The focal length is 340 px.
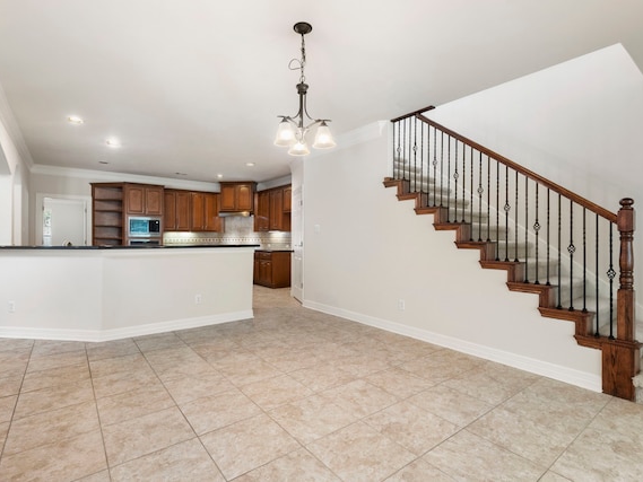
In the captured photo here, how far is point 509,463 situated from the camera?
5.81 ft

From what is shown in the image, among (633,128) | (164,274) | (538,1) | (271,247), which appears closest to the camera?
(538,1)

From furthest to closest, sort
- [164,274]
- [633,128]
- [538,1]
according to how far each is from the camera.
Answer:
[164,274]
[633,128]
[538,1]

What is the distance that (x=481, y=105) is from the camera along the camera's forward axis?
4494 mm

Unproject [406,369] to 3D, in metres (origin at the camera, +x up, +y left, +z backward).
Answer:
(-1.12, -0.74, -2.98)

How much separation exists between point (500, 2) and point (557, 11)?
408 millimetres

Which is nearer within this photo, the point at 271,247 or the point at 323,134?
the point at 323,134

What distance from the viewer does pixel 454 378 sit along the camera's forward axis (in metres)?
2.81

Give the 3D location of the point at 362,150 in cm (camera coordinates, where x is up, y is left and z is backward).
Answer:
(120, -54, -455)

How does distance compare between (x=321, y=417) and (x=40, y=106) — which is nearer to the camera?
(x=321, y=417)

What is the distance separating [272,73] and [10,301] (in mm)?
3789

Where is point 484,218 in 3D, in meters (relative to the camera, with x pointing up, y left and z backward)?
(0.28, -2.00, -4.25)

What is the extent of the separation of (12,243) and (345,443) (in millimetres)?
5187

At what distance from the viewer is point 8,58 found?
105 inches

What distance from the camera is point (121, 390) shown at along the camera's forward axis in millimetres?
2500

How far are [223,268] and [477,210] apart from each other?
3.43m

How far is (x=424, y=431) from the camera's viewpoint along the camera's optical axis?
6.69 ft

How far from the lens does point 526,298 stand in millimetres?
3026

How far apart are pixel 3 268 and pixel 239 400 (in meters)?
3.31

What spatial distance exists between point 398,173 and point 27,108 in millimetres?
4296

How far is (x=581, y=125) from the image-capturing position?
3528 mm

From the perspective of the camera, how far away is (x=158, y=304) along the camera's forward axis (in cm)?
402

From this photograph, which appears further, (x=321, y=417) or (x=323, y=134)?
(x=323, y=134)
